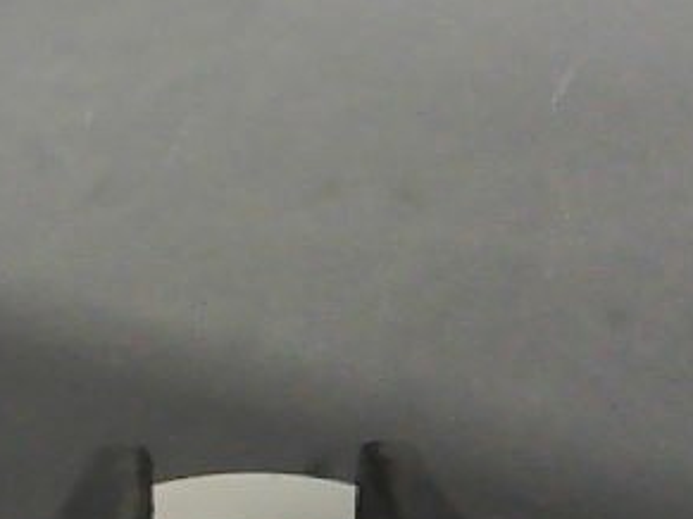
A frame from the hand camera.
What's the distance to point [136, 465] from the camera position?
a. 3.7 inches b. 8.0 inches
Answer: a.
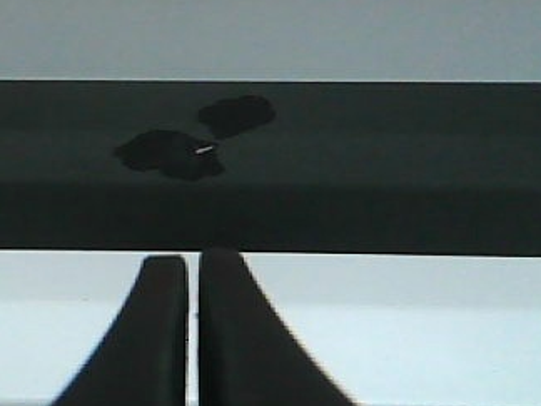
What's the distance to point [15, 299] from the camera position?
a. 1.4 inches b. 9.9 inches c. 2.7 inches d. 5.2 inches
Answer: b.
